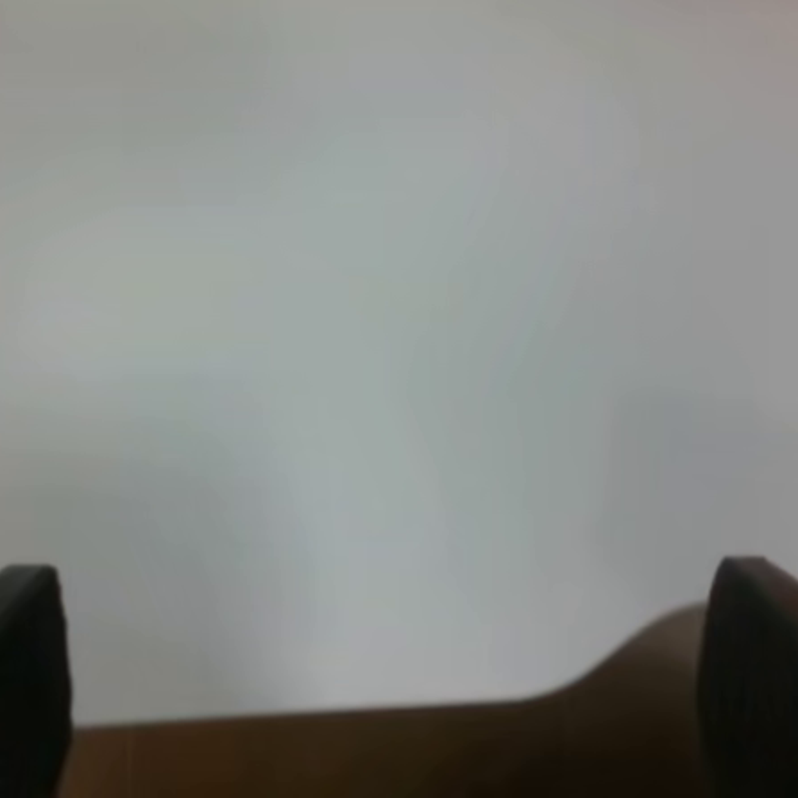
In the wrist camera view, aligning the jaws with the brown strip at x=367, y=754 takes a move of zero millimetres to the left and one hundred forty-six millimetres down.
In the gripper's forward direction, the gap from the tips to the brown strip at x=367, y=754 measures one hundred forty-three millimetres.
